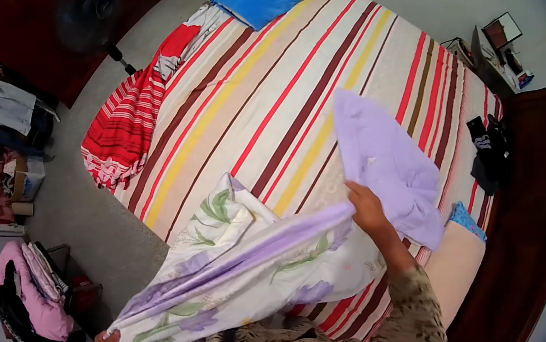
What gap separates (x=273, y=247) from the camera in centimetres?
49.5

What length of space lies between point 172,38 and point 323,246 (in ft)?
3.556

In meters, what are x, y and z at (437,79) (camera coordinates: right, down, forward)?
(0.919, -0.495, 0.906)

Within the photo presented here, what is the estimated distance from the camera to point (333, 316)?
0.766 metres

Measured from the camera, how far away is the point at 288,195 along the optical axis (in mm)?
820

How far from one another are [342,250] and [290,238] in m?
0.371

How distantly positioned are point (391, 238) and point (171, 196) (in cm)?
77.4

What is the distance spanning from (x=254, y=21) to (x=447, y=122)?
1109mm

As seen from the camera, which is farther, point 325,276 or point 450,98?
point 450,98

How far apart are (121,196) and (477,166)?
1795 millimetres

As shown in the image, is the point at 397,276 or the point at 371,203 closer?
the point at 397,276

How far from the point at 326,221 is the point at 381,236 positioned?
13.6 cm

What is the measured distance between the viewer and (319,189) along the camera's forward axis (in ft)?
2.739

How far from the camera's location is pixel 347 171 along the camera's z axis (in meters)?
0.588

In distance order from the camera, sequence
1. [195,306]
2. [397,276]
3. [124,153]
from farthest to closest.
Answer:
1. [124,153]
2. [195,306]
3. [397,276]

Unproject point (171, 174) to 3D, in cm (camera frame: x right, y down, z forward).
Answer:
(-40.2, 1.8, 82.4)

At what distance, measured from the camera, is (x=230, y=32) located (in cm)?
92.6

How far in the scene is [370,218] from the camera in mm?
475

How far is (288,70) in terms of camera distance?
2.935ft

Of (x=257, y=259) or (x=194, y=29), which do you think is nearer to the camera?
(x=257, y=259)

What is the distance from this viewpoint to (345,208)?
518mm

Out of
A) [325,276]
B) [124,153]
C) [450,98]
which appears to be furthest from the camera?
[450,98]

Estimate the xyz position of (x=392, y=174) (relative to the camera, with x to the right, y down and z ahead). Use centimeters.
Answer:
(46.6, 1.6, 77.9)
